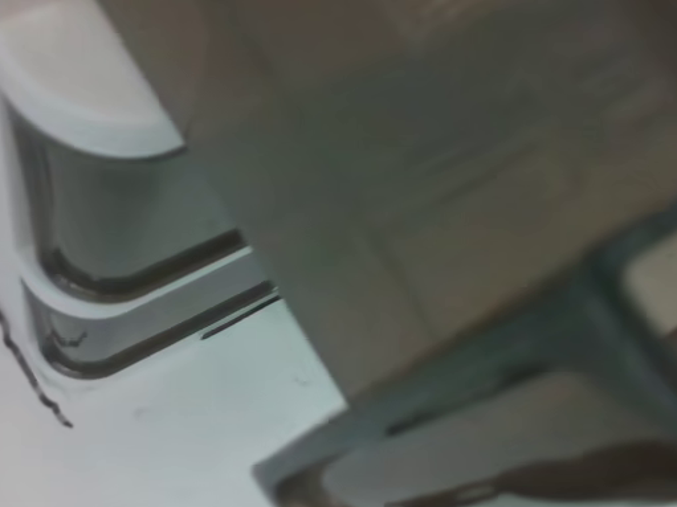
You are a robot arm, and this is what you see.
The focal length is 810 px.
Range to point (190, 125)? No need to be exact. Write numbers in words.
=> eleven centimetres
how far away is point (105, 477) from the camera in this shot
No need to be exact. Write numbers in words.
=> thirty centimetres
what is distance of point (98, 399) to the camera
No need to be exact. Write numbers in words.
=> thirty centimetres
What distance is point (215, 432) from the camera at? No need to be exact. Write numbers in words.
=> thirty-one centimetres
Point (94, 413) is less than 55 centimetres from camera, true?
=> yes
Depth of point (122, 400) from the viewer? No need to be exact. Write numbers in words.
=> thirty centimetres
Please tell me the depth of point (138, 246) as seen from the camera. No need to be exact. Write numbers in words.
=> nineteen centimetres
